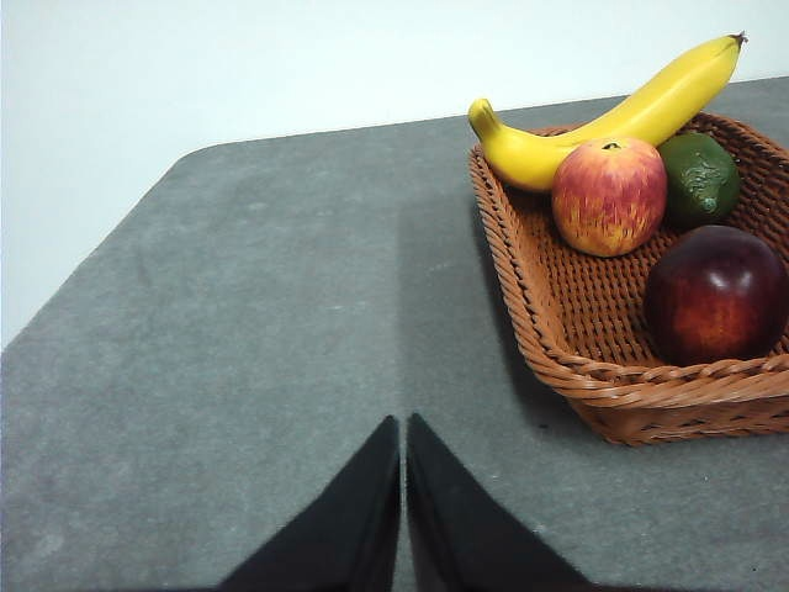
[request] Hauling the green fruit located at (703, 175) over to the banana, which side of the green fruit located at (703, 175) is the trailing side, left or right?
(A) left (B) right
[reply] B
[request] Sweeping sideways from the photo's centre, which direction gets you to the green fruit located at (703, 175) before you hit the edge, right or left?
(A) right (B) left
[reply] A
